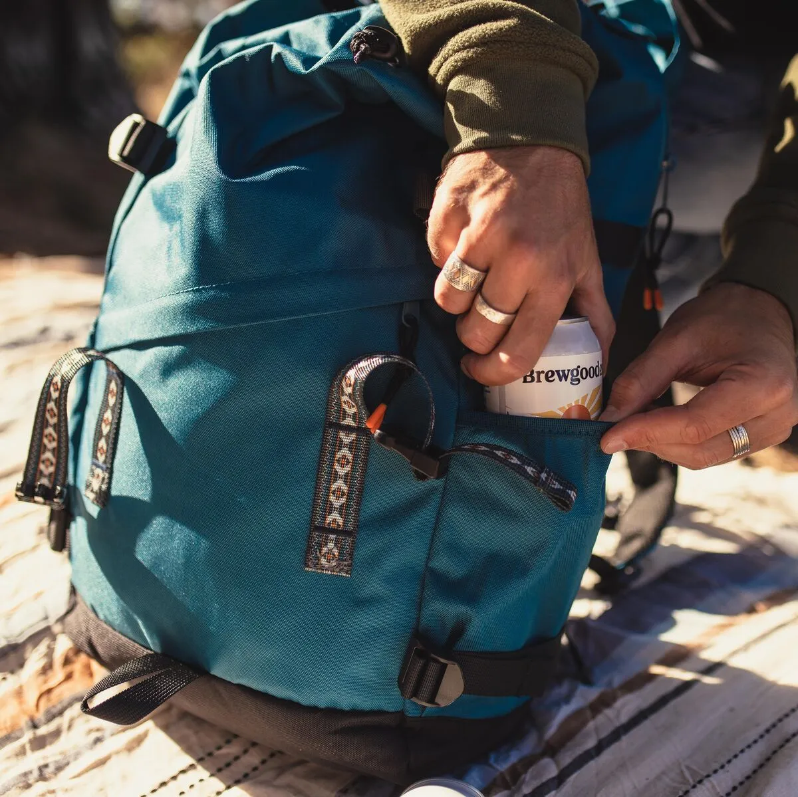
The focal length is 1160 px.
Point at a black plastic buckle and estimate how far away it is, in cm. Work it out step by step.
Pixel: (415, 455)
Edge pixels: (374, 431), (445, 474)
Size in the image = √((445 - 374)² + (474 - 431)²) = 83 px
Physical size ≈ 4.4 cm
Distance = focal length · physical size / size in the image = 1160 · 4.4 / 83 = 61.5 cm
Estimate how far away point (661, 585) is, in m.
0.861
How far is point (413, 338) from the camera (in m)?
0.642
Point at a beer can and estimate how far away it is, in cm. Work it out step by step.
Pixel: (557, 378)
Edge pixels: (503, 414), (599, 345)
Size in the image = √((599 - 503)² + (414 - 345)²) = 118 px
Physical size ≈ 6.5 cm
Distance = focal length · physical size / size in the image = 1160 · 6.5 / 118 = 63.9 cm
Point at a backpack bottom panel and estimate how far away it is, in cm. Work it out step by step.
Pixel: (310, 724)
Edge pixels: (67, 634), (482, 756)
Size in the image = √((482 - 67)² + (756 - 634)²) = 433 px
Physical size ≈ 24.9 cm
Distance = focal length · physical size / size in the image = 1160 · 24.9 / 433 = 66.7 cm
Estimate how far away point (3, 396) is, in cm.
96.7
